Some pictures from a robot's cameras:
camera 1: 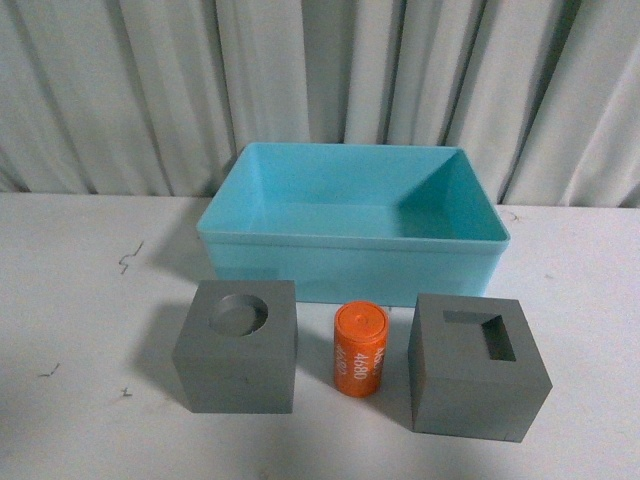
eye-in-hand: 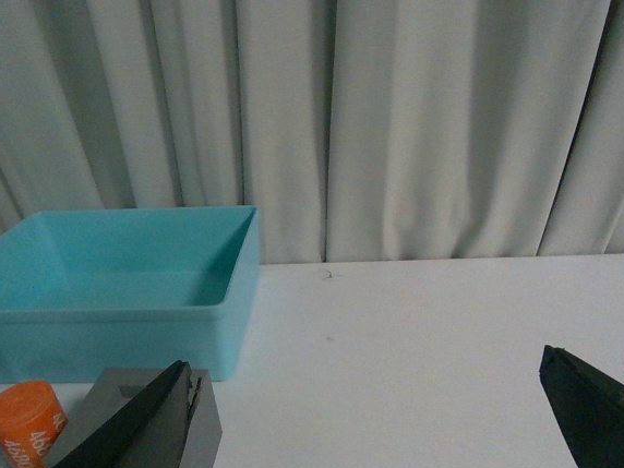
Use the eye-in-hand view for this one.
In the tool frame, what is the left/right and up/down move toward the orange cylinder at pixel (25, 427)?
left by 8.7in / down by 7.6in
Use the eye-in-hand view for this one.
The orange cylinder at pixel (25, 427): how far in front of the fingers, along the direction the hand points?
5.5in
